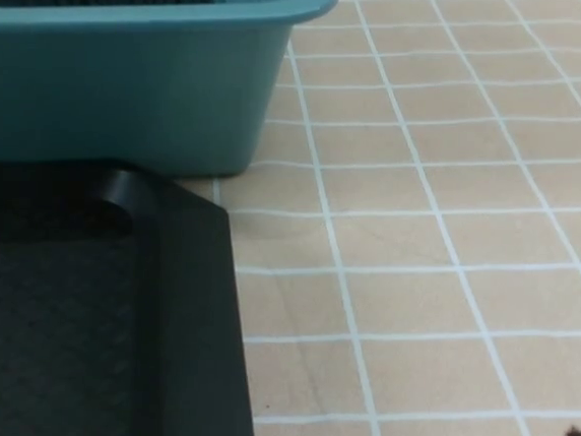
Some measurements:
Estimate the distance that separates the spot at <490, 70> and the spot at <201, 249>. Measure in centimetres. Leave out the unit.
25.2
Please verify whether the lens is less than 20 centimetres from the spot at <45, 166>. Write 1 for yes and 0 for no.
0
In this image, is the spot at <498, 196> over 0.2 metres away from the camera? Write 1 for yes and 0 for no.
1
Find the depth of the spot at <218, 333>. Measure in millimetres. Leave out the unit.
287
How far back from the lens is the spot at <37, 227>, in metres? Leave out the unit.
0.375
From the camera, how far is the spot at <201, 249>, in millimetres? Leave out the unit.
322
